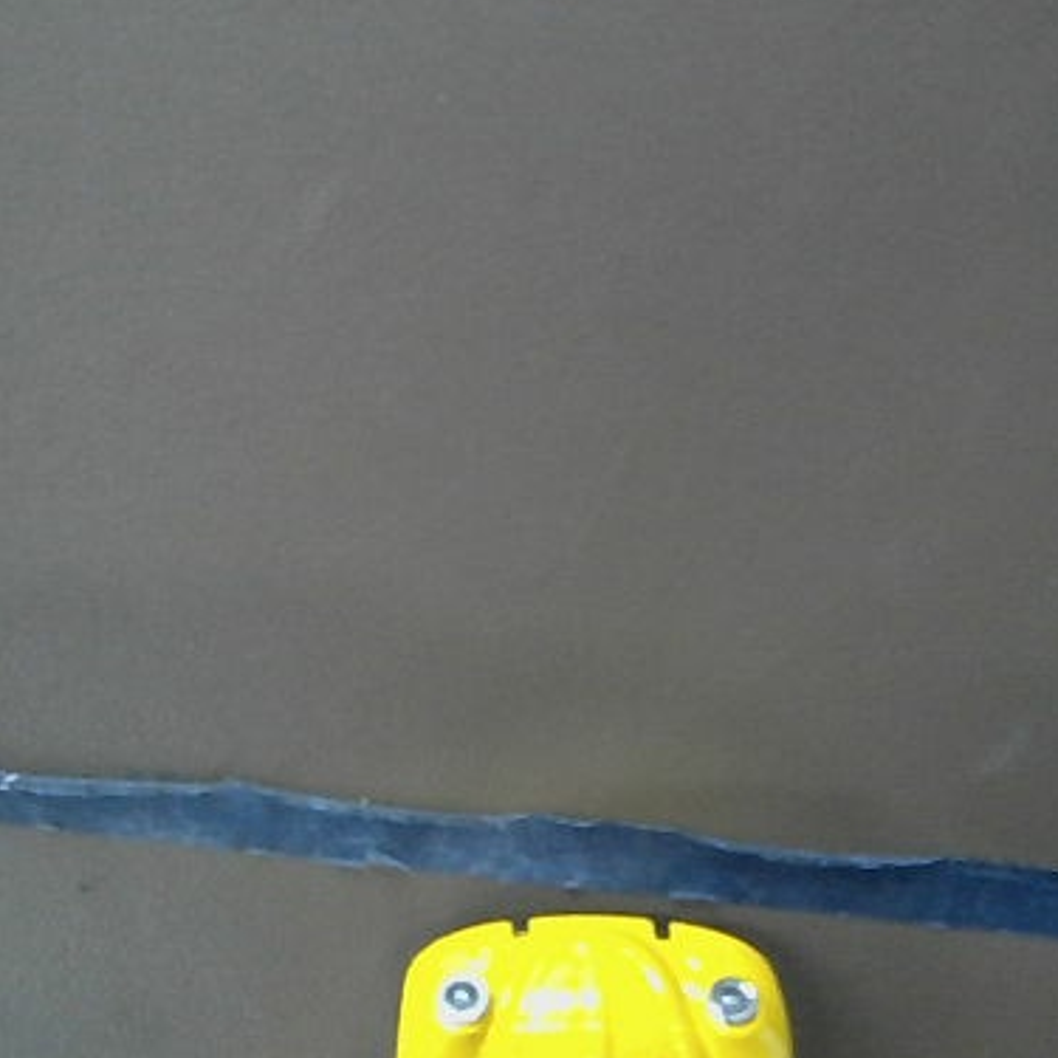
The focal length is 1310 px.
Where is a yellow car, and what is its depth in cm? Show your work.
Pixel: (610, 1045)
Edges: (399, 1043), (791, 1043)
Span in pixels = 791 - 399 = 392 px
Actual span: about 4.6 cm
Distance = focal length * actual span / span in pixels = 1310 * 4.6 / 392 = 15.4 cm
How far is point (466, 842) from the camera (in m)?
0.169
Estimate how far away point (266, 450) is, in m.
0.159
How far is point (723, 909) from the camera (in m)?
0.171
